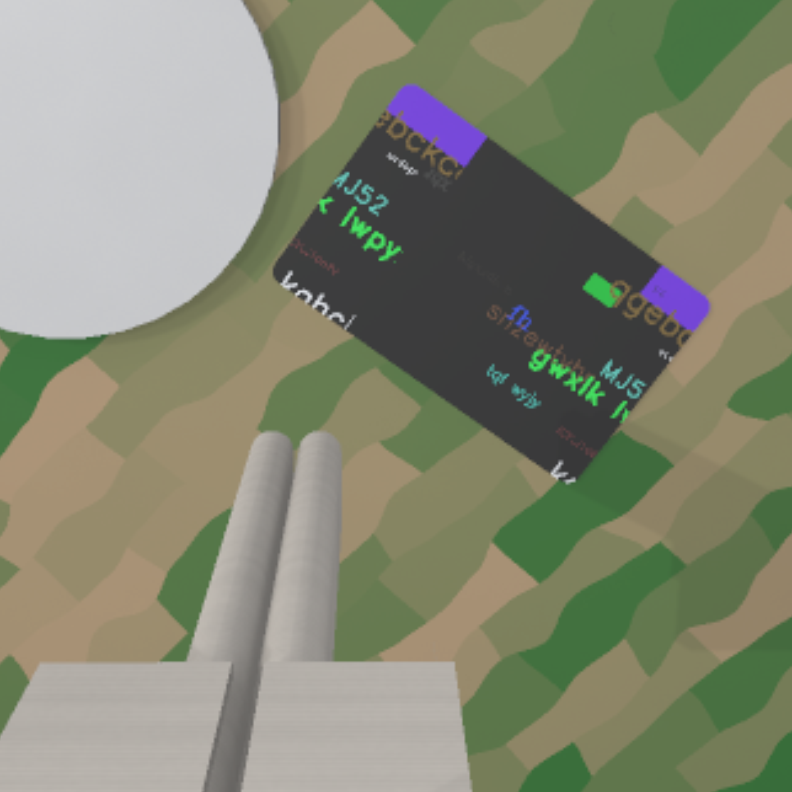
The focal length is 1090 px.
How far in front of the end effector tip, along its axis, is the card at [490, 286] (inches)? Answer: 3.8in
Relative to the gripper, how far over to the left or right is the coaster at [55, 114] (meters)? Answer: 0.058m left
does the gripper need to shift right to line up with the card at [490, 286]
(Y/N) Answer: Y
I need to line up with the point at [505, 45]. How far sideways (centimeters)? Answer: 4.0cm right
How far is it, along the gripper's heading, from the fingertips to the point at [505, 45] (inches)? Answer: 3.9in
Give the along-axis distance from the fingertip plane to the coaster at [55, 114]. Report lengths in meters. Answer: 0.097m
